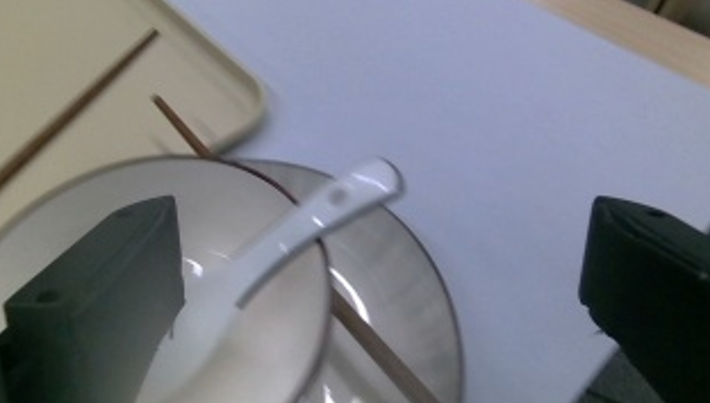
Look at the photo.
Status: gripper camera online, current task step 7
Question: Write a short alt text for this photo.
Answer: A white spoon rests in a bowl stacked on a plate, with chopsticks and a beige tray nearby.

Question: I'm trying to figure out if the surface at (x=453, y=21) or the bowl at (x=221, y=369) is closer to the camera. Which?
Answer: The bowl at (x=221, y=369).

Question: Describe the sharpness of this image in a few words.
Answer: Soft and slightly blurry.

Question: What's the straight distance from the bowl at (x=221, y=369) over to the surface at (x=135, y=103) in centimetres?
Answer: 18.9 centimeters.

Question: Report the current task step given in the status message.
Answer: Step 7

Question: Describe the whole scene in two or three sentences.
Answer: A white bowl with a dark rim holds a white spoon and sits over a similar plate or shallow dish on a pale surface. Brown sticks that look like chopsticks lie nearby, one of them passing between the bowl and the dish, and a beige tray is at the upper left. Two dark gripper fingers show at the left and right edges.

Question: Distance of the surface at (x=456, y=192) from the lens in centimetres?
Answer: 27.3 centimeters.

